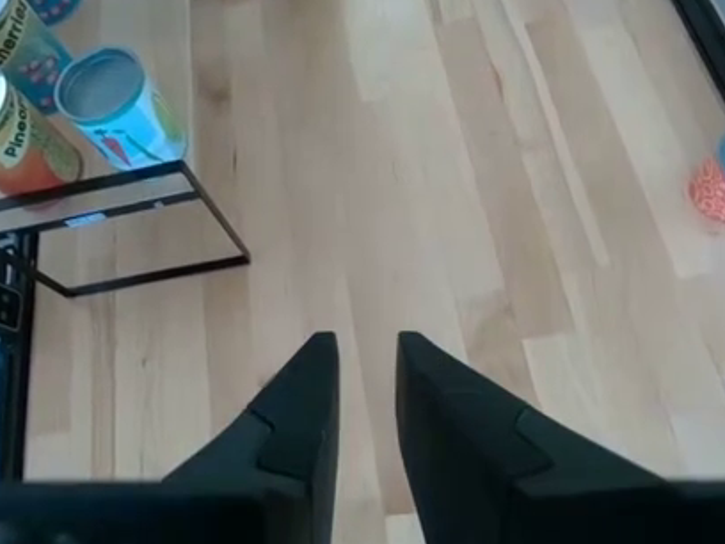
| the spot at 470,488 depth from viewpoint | 69 millimetres |
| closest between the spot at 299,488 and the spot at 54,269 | the spot at 299,488 |
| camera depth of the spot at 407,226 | 566 millimetres |
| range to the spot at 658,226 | 540 millimetres |
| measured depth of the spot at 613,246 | 537 millimetres |
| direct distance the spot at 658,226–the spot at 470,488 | 536 millimetres |
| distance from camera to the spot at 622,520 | 43 millimetres |
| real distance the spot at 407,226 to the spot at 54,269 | 381 millimetres |
